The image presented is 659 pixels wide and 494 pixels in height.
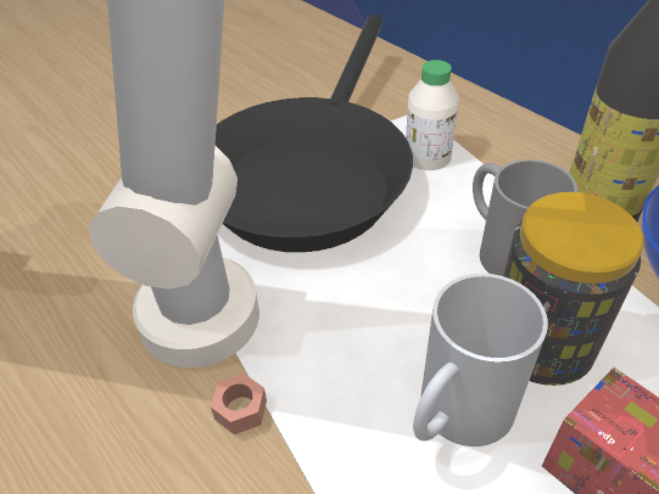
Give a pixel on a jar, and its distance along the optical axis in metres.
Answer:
(575, 276), 0.420 metres

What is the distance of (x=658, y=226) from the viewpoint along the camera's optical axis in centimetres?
60.0

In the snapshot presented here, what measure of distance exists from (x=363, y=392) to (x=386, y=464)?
0.213 ft

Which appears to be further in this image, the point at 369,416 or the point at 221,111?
the point at 221,111

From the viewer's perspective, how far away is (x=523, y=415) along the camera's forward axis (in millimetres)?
494

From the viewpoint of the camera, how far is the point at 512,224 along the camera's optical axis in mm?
545

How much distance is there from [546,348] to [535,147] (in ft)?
1.125

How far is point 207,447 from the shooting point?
487 millimetres

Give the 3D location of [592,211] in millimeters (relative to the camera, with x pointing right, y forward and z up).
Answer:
(191, 453, 26)

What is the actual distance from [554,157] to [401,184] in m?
0.210

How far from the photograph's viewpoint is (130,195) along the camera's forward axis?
425 mm

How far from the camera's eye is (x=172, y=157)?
39.9cm

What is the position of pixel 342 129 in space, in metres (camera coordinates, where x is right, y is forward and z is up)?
(0.016, 0.747, 0.140)

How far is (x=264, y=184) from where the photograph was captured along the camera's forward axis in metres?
0.703

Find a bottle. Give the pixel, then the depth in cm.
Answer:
[433,117], 66.6 cm

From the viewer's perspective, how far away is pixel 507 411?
44.8 cm

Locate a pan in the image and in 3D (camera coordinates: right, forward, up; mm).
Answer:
(314, 164), at (-17, 725, 95)

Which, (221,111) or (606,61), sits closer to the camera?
(606,61)

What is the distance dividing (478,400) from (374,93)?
51.9 centimetres
